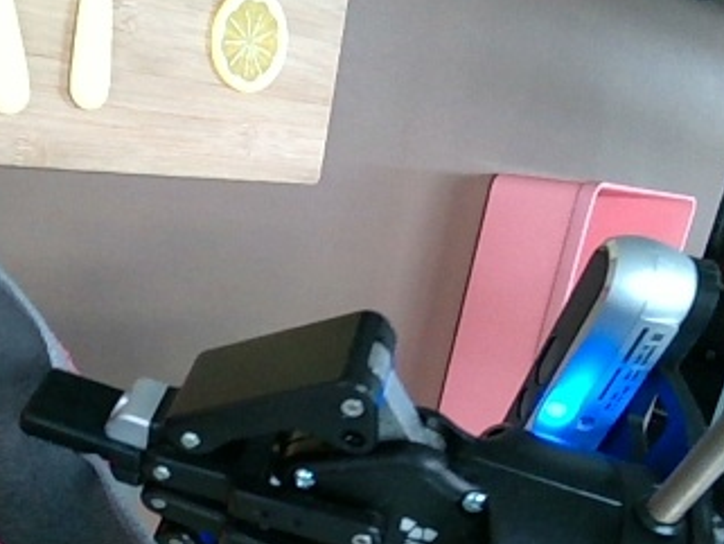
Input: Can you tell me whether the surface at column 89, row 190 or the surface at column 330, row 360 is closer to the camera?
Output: The surface at column 330, row 360 is in front.
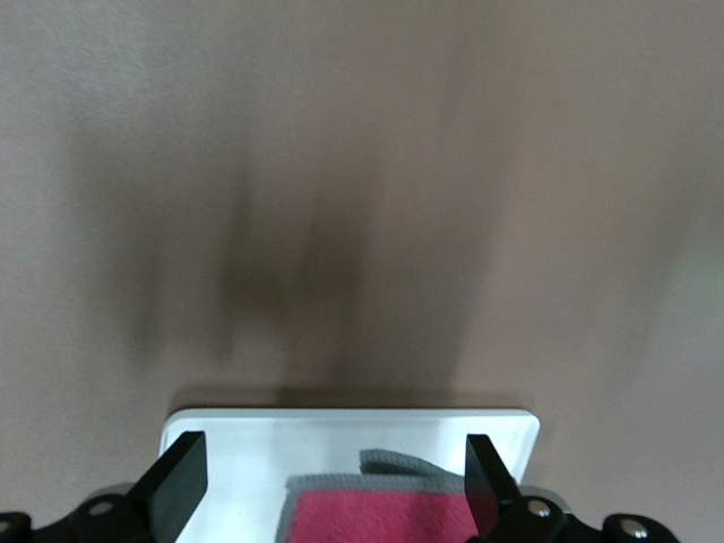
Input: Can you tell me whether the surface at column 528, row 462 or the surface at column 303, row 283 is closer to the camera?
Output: The surface at column 303, row 283 is in front.
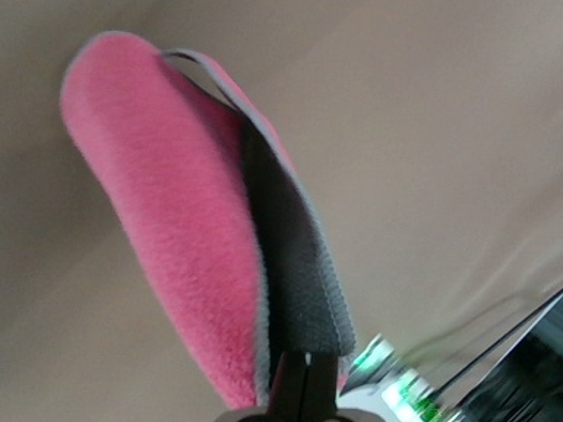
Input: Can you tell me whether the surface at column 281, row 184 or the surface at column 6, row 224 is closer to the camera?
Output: The surface at column 281, row 184 is in front.
